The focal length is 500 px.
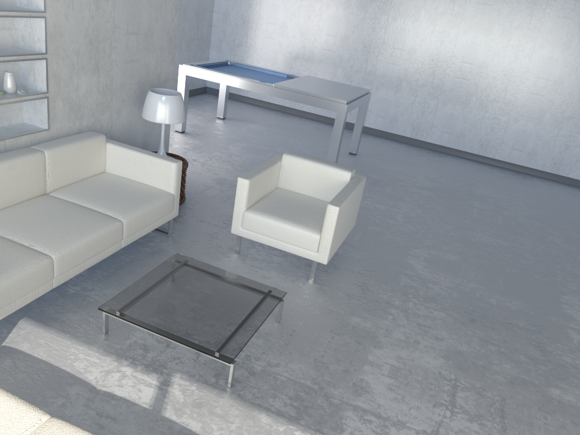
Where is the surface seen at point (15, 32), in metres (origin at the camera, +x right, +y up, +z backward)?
(-1.77, 1.19, -3.23)

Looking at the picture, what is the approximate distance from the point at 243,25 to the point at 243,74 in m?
2.16

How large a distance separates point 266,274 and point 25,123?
6.50ft

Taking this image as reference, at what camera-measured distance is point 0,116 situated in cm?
332

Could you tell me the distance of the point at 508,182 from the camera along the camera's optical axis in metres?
6.70

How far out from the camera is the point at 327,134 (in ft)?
24.3

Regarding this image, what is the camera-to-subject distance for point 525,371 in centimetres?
301

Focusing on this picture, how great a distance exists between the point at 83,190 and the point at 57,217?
441mm

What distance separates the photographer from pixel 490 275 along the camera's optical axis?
161 inches

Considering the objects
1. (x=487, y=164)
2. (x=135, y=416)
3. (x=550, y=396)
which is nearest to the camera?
(x=135, y=416)

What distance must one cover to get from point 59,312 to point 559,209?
554 centimetres

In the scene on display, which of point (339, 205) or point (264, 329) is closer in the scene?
point (264, 329)

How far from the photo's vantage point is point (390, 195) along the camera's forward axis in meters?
5.45

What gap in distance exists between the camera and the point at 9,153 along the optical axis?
3.04 metres

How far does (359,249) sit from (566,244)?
2324mm

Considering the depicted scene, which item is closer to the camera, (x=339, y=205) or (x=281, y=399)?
(x=281, y=399)

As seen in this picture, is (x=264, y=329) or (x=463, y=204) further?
(x=463, y=204)

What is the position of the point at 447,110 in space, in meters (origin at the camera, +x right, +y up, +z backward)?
(2.28, 1.55, -7.30)

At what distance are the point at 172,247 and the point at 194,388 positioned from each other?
1.41m

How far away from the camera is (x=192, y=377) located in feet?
8.23

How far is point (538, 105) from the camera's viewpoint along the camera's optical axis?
685 centimetres

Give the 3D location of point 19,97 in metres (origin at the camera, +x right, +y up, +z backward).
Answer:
(-1.70, 0.75, -3.15)

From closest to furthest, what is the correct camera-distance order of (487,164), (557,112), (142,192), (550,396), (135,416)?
(135,416) < (550,396) < (142,192) < (557,112) < (487,164)
